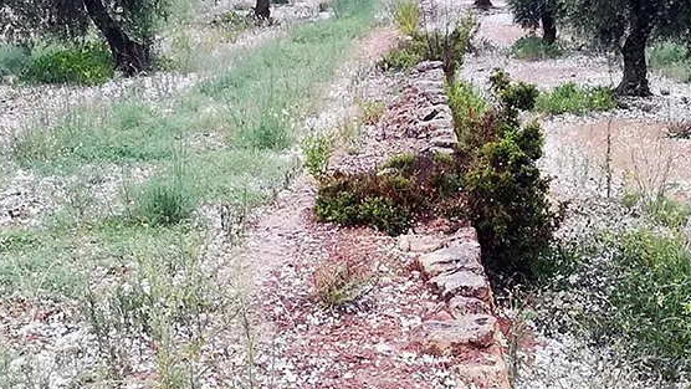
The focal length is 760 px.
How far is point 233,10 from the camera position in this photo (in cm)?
2145

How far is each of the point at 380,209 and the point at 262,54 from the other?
8.17 meters

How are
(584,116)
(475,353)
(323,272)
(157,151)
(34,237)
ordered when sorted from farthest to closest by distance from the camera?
(584,116) → (157,151) → (34,237) → (323,272) → (475,353)

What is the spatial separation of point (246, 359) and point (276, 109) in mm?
5276

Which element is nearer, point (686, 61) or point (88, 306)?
point (88, 306)

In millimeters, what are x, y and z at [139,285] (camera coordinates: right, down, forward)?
(-1157, 514, 4303)

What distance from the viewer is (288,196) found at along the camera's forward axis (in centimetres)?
628

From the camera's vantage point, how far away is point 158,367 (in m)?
3.47

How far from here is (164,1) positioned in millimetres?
14254

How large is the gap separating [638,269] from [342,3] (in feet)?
56.9

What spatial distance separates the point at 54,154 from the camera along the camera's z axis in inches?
291

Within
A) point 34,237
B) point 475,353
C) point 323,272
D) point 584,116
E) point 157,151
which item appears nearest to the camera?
point 475,353

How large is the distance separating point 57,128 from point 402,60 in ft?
17.1

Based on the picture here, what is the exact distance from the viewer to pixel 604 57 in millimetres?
16198

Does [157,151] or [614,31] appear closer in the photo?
[157,151]

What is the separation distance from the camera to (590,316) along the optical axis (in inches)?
182

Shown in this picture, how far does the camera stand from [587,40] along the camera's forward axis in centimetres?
1376

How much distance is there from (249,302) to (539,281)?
2.03 m

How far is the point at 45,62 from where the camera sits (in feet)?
42.9

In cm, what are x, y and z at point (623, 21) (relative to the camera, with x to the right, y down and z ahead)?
(441, -274, 1196)

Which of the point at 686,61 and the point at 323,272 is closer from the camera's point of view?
the point at 323,272

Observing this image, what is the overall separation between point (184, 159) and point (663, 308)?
14.1 ft

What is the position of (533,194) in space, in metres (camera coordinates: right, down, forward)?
(1.26, 0.00, 5.01)
